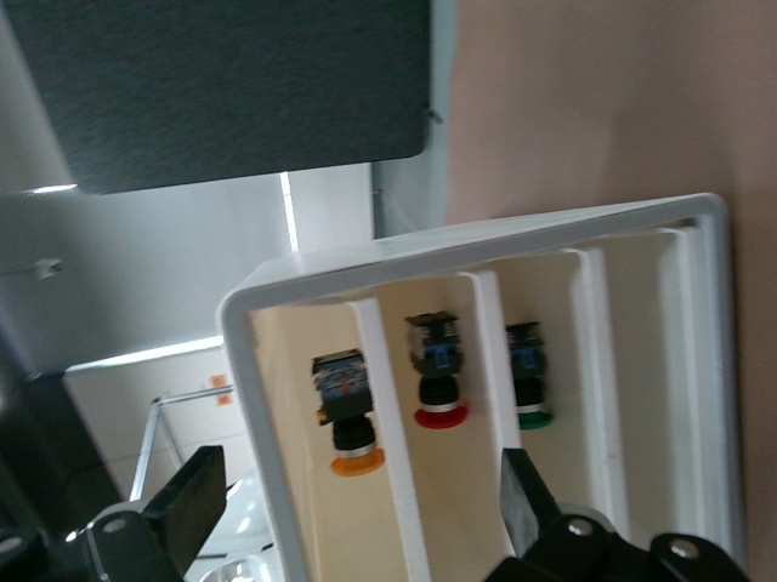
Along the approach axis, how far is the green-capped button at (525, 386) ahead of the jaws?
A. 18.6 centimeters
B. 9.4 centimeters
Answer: A. 18.6 centimeters
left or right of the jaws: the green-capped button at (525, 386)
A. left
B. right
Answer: B. right
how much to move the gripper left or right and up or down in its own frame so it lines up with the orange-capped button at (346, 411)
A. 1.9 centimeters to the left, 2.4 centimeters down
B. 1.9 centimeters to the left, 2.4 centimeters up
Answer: A. 1.9 centimeters to the left, 2.4 centimeters down
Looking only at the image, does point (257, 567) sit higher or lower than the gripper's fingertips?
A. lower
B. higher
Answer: A. lower
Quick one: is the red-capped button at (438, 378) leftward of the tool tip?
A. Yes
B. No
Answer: B. No
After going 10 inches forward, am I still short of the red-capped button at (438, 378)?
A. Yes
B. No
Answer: B. No
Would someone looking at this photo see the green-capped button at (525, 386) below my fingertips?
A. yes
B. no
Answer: B. no
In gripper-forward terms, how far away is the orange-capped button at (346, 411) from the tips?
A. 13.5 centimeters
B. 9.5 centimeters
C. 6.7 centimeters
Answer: A. 13.5 centimeters
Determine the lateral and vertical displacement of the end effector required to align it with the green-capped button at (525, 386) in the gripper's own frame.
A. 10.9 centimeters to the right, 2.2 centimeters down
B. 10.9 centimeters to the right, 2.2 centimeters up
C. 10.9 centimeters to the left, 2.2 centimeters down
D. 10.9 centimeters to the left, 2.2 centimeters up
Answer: A. 10.9 centimeters to the right, 2.2 centimeters down
